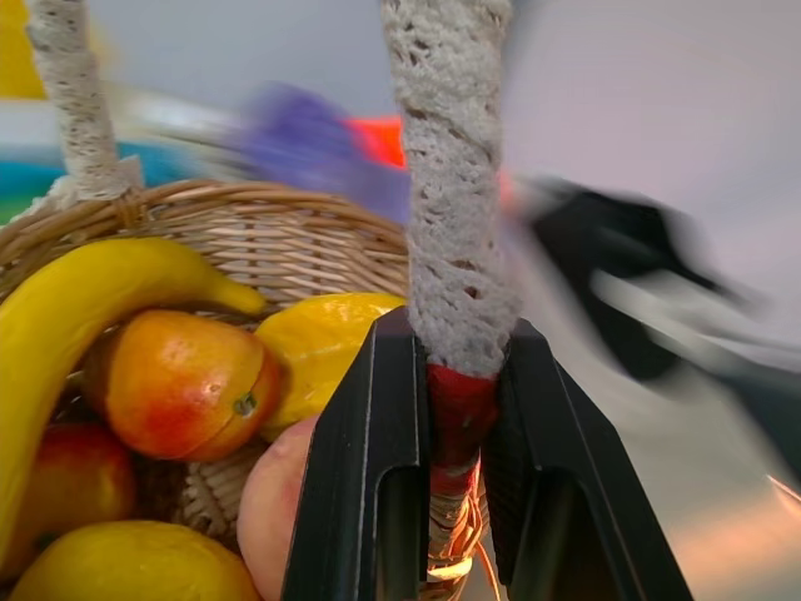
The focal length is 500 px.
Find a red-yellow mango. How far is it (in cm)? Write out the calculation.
Pixel: (183, 382)
Edge pixels: (119, 330), (249, 438)
Size in the image = sqrt((249 - 119)^2 + (438 - 330)^2) = 169 px
Real size ≈ 6.4 cm
Depth = focal length * real size / size in the image = 500 * 6.4 / 169 = 18.9 cm
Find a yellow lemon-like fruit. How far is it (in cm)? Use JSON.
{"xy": [318, 343], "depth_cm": 21.4}
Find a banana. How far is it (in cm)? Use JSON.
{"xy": [75, 301], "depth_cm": 17.0}
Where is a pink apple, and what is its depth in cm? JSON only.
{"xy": [269, 502], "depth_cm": 15.0}
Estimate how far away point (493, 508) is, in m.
0.071
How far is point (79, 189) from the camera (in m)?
0.204
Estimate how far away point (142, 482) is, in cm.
20.7
